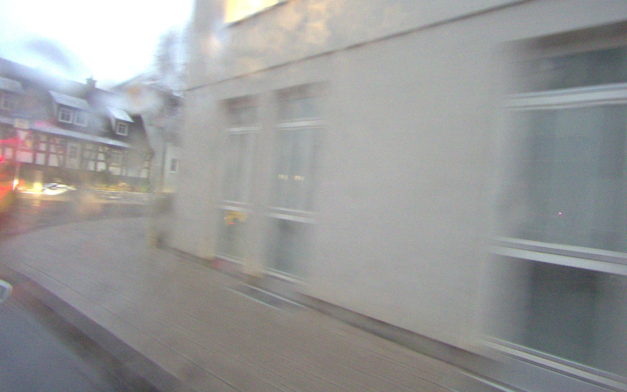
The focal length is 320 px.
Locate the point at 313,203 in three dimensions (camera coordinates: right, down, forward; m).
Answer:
(-0.02, -0.02, 4.12)

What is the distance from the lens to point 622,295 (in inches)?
102

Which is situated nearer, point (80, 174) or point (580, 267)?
point (580, 267)

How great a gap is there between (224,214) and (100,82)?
340 cm

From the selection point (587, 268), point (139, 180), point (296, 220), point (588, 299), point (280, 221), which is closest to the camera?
point (587, 268)

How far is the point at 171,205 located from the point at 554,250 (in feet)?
23.1

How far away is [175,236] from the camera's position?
6.23m

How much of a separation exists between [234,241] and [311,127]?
2537mm

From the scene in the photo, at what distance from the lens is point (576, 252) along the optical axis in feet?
8.67

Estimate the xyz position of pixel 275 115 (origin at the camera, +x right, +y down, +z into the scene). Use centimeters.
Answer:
(-59, -129, 483)

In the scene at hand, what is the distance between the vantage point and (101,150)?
88.1ft

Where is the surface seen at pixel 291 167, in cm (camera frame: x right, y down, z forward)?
(-35, -54, 485)

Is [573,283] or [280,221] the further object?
[280,221]

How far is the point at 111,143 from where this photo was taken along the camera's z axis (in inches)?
1071

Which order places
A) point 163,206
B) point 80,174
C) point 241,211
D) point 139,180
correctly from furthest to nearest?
point 139,180
point 80,174
point 163,206
point 241,211

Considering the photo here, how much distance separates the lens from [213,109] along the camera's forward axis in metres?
5.66

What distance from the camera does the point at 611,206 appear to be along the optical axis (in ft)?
8.63

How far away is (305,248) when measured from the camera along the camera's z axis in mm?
4094

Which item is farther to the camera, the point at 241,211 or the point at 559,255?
the point at 241,211

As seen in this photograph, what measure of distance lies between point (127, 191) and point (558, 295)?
2940 cm

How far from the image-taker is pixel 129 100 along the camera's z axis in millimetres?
6275

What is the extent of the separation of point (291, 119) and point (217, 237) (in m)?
2.38

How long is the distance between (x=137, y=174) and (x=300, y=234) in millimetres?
29677
